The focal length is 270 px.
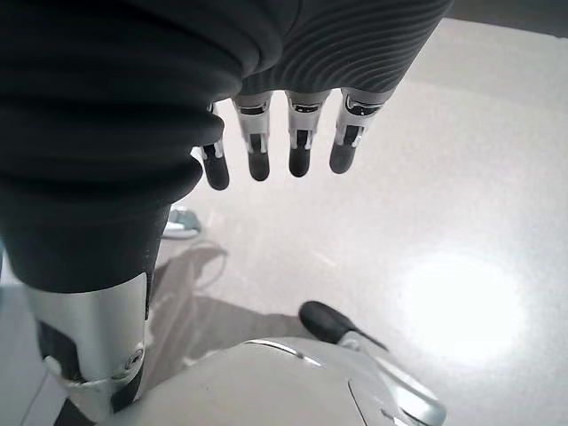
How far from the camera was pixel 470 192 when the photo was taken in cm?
51.8

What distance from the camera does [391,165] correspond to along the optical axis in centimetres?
55.2

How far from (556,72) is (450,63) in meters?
0.197

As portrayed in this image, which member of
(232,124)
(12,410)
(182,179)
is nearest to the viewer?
(182,179)

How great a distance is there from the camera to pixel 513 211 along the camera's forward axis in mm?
498

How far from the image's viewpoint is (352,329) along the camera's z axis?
0.495 meters

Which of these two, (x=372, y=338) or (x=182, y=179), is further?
(x=372, y=338)

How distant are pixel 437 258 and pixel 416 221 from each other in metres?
0.077

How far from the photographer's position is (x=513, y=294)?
0.480m

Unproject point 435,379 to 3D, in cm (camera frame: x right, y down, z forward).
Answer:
(27.1, 28.7, 47.8)

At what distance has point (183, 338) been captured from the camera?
0.571 meters

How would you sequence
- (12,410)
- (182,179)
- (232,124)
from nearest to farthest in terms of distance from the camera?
(182,179) < (12,410) < (232,124)

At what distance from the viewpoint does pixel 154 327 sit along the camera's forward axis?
0.582 metres

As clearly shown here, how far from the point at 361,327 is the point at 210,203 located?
40.1 cm

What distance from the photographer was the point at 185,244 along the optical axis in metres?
0.600

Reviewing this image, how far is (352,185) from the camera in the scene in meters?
0.560

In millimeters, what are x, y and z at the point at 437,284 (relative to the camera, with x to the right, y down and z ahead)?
(289, 128, 503)

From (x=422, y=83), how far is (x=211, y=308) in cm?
64.2

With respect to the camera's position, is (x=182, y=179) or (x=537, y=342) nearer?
(x=182, y=179)

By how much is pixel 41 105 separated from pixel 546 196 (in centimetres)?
68.6

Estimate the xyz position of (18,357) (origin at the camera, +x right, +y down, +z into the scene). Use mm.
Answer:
(-397, 216, 409)

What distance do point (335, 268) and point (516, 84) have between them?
51.1 centimetres
